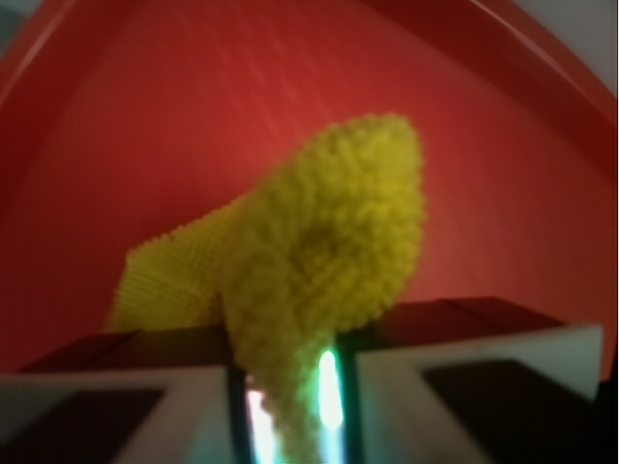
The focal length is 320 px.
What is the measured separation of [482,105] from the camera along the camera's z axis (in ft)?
0.34

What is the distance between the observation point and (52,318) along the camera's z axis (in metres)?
0.09

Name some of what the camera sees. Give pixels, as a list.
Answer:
- cloth (329, 251)

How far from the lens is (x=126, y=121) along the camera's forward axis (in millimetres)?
95

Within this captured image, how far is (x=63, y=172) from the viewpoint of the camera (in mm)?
93

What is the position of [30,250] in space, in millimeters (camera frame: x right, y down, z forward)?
(-81, 4, 93)

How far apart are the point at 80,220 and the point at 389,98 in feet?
0.34

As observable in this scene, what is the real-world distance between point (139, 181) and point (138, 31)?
0.05 meters

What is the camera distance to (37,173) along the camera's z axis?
0.09 metres

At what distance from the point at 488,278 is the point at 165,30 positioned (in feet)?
0.44

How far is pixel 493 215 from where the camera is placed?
0.11 metres

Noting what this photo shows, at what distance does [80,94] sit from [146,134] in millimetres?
25

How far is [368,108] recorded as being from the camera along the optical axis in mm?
102

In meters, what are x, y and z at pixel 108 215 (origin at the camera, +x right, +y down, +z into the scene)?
(-0.056, -0.007, 0.095)

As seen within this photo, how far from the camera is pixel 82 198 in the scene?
0.09m
